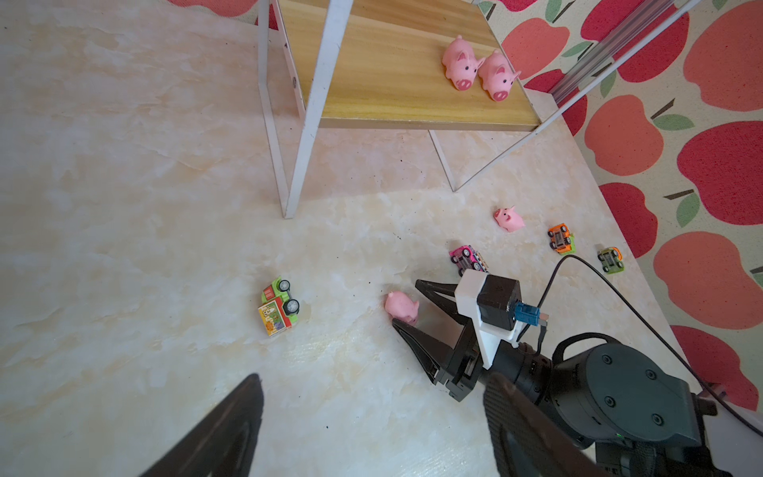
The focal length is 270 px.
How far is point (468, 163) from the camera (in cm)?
50.4
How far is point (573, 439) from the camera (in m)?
0.227
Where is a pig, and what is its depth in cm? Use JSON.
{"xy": [399, 303], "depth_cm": 33.0}
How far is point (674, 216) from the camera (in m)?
0.586
